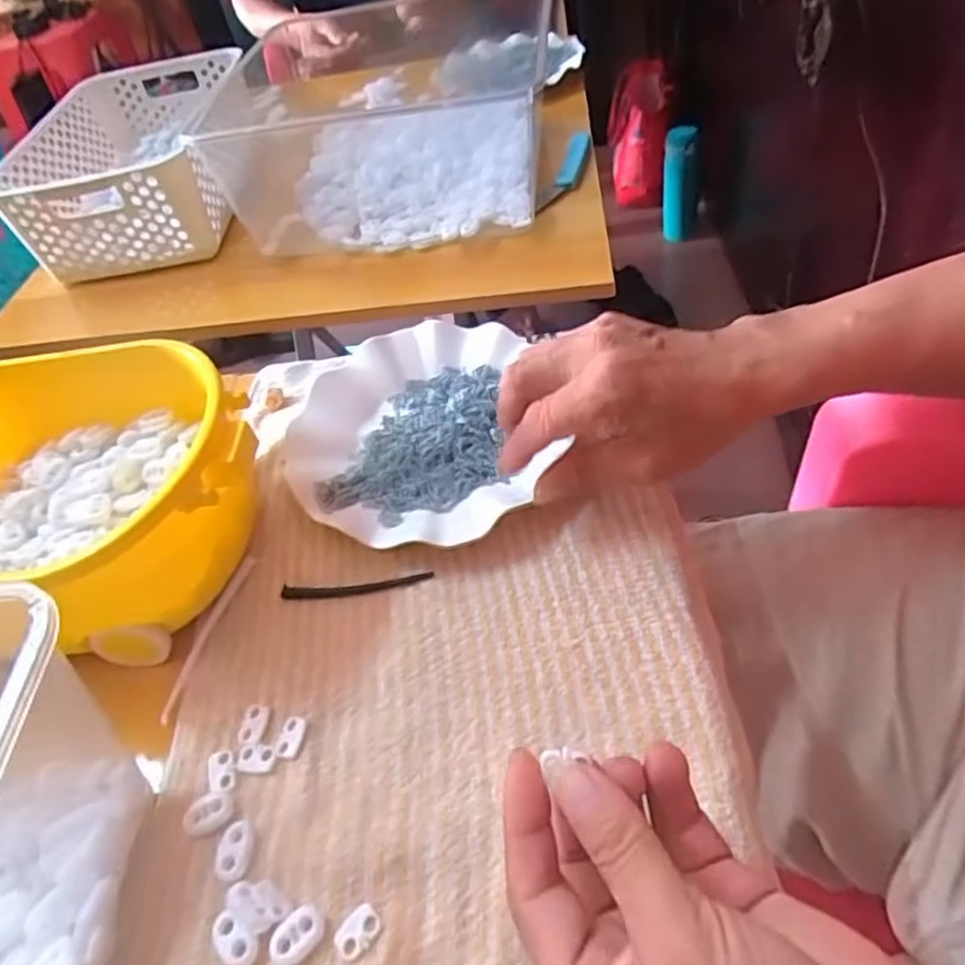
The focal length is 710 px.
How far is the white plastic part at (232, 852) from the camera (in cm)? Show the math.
Opposite edges: (242, 818), (227, 885)
Real size ≈ 3.0 cm
Size in the image = √((242 - 227)² + (885 - 818)²) = 69 px
Depth = focal length × real size / size in the image = 710 × 3.0 / 69 = 30.9 cm
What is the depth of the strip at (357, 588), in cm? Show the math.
Opposite edges: (280, 594), (433, 579)
Real size ≈ 8.6 cm
Size in the image = √((433 - 280)² + (594 - 579)²) = 154 px
Depth = focal length × real size / size in the image = 710 × 8.6 / 154 = 39.6 cm
